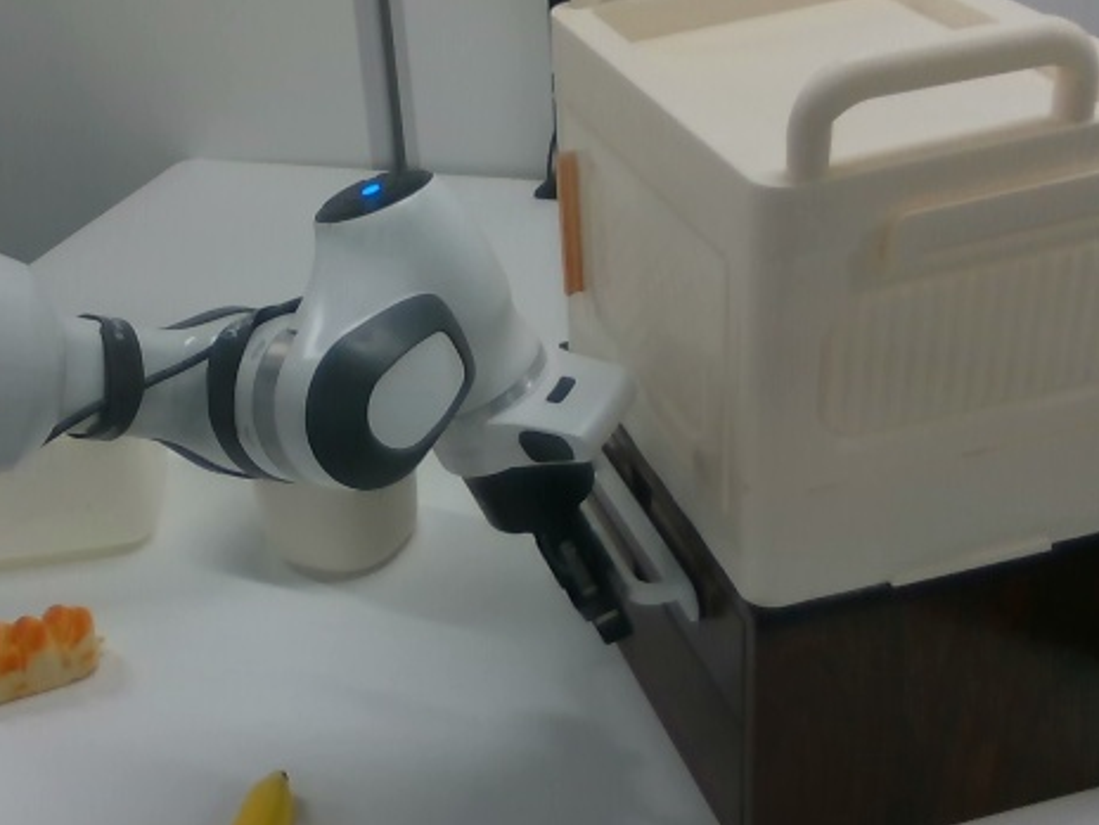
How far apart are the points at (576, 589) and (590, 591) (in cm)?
0.9
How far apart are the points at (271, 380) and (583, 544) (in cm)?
23.8
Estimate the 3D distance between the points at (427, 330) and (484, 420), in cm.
8.9
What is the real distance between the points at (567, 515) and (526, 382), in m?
0.10
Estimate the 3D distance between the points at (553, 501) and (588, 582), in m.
0.06
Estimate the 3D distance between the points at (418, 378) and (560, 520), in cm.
16.9
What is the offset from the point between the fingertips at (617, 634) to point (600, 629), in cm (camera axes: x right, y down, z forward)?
-1.3, -0.4, -1.2
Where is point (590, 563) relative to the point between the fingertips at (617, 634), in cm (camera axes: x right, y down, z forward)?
-2.9, -5.1, -7.0
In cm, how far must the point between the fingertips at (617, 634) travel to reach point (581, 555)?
9.9
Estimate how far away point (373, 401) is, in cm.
73.1
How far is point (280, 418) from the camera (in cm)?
74.8
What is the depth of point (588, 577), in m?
0.87
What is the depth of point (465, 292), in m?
0.78
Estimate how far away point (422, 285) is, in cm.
76.3
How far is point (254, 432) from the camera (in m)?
0.77
